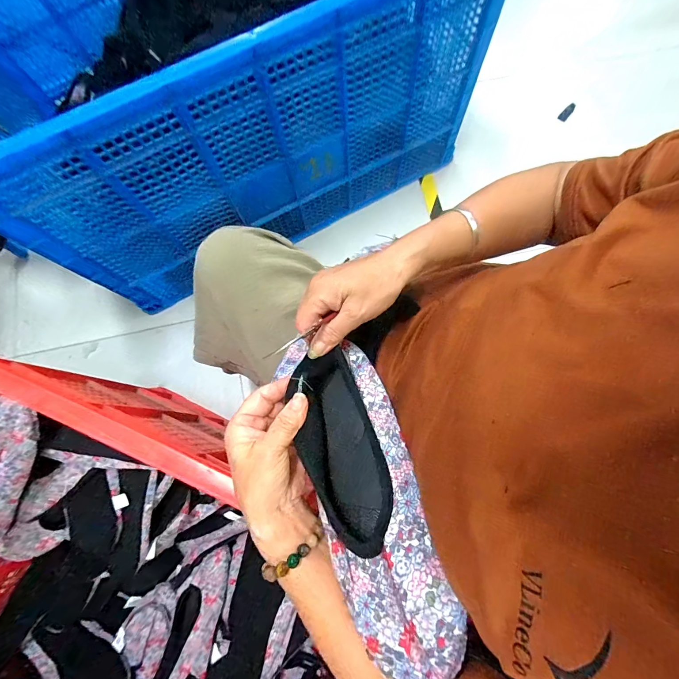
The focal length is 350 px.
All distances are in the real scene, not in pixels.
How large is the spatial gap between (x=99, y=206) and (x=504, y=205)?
69.2 centimetres

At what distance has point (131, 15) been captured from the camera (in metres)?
0.80

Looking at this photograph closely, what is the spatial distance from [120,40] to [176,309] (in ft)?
2.05

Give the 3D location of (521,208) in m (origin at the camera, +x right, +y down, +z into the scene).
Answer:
(0.173, -0.124, 0.328)

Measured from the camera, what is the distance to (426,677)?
21.9cm

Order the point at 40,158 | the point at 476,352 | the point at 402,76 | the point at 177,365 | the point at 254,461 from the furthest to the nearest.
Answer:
the point at 177,365, the point at 402,76, the point at 40,158, the point at 254,461, the point at 476,352

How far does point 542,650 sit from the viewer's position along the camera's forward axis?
15.9cm

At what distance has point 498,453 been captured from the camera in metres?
0.21

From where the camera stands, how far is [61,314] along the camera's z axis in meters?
1.03

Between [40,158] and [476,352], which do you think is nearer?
[476,352]

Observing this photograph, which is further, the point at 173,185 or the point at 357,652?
the point at 173,185

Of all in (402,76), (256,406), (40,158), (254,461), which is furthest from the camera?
(402,76)

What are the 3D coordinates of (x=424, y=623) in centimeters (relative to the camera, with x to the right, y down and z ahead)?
(5.7, 19.1, 23.0)

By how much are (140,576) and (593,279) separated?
95.1 cm

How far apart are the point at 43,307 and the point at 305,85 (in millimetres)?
956

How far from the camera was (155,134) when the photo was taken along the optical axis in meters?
0.59

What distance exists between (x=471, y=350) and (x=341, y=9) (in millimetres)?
628

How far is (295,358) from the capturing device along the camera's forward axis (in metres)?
0.38

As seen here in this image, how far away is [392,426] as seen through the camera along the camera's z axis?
0.29 meters

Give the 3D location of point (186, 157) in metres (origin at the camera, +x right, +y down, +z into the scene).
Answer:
(-0.279, -0.332, 0.655)

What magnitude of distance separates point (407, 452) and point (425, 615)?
0.11 m

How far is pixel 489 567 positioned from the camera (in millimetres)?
191

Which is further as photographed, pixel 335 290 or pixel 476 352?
pixel 335 290
